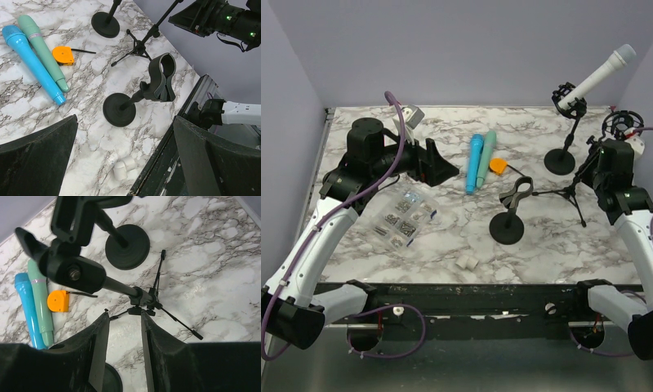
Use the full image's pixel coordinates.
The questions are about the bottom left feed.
Question: Forward gap along the gripper's pointing direction between gripper tips and the tripod stand near x=122, y=289?
Answer: 0.023 meters.

